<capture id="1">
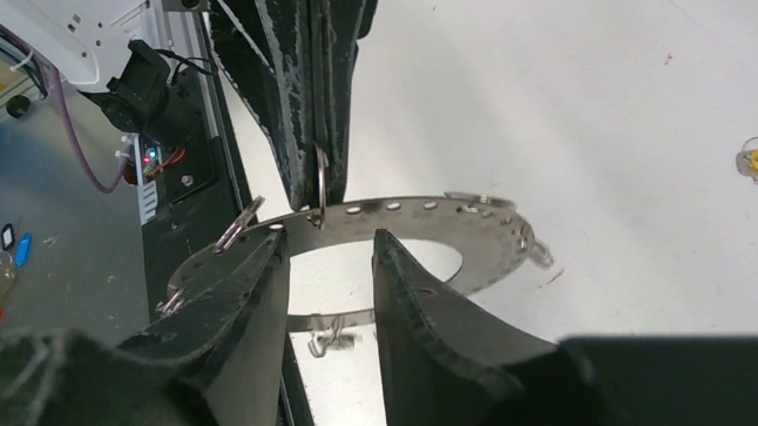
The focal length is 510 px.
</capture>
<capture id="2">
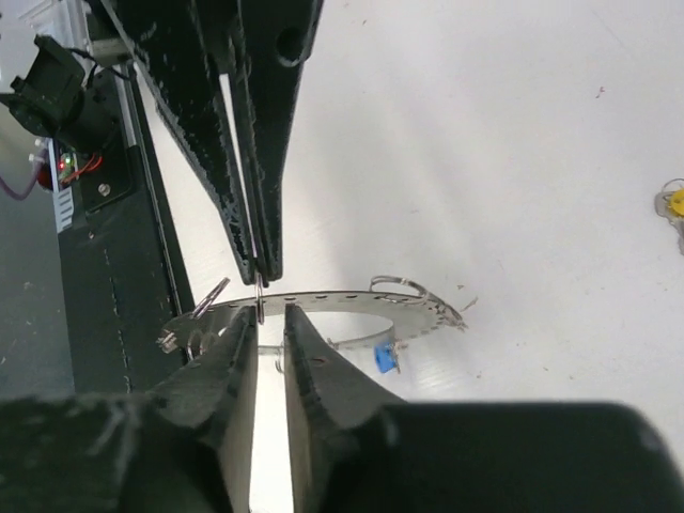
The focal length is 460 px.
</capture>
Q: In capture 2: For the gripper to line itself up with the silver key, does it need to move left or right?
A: right
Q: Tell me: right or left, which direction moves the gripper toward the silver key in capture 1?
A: right
